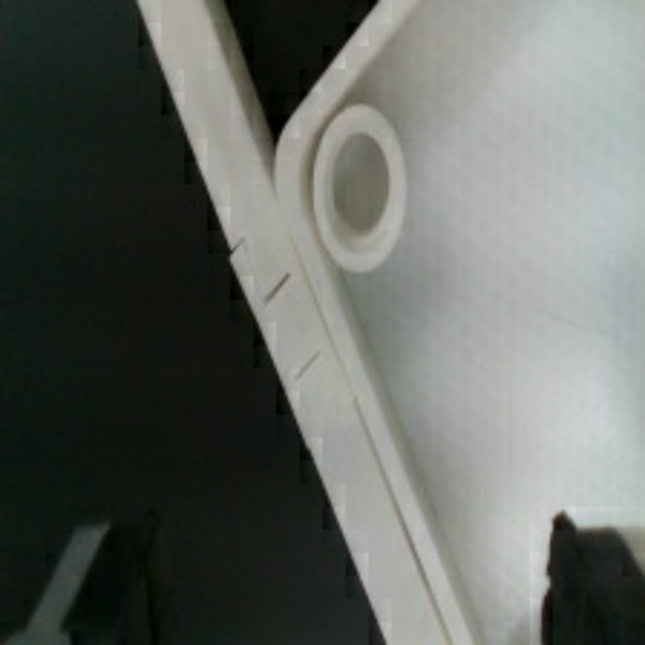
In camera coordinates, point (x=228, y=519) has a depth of 21 cm.
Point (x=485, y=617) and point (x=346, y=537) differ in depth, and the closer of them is point (x=346, y=537).
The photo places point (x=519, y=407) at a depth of 19 cm.
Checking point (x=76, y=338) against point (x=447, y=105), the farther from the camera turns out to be point (x=76, y=338).
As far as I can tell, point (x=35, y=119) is 20 cm from the camera.
